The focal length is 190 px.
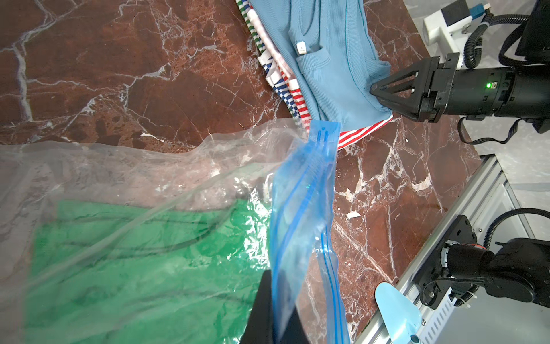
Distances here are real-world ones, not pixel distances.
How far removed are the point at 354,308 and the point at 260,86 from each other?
0.378 metres

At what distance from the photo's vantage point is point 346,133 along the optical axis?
316 mm

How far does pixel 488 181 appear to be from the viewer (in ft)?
1.608

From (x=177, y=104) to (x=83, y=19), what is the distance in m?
0.138

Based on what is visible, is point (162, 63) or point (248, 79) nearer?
point (162, 63)

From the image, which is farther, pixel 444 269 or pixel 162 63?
pixel 444 269

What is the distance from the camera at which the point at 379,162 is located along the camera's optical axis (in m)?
0.374

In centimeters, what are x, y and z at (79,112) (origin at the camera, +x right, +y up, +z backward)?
(-22.8, 6.4, -22.5)

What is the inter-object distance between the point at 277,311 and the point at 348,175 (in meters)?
0.310

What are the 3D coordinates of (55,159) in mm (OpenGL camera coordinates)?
(-241, 12, -213)

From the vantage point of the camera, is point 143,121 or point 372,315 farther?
point 372,315

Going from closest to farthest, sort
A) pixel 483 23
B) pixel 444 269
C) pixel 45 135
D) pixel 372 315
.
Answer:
pixel 45 135, pixel 483 23, pixel 372 315, pixel 444 269

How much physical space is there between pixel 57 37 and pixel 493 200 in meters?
0.883

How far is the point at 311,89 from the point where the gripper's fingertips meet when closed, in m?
0.253

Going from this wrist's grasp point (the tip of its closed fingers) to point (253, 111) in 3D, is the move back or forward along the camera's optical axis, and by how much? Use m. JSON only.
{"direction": "forward", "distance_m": 0.203}

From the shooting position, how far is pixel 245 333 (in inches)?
2.43

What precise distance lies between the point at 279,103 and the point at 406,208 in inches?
12.58

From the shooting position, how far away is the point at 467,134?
0.482 metres

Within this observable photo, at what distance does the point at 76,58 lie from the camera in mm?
229

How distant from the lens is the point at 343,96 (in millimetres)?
305

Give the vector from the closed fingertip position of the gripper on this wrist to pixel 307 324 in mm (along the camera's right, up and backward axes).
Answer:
(45, -140, -161)

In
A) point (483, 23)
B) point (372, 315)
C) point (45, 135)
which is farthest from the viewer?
point (372, 315)

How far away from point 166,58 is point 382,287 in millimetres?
487

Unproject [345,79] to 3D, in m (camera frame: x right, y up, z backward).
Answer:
(0.116, 0.139, -0.311)

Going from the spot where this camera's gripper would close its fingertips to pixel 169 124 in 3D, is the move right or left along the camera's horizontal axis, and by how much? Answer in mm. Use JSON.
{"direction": "left", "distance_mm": 139}

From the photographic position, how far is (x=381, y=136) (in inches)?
15.06

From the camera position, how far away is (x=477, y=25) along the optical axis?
0.875 ft
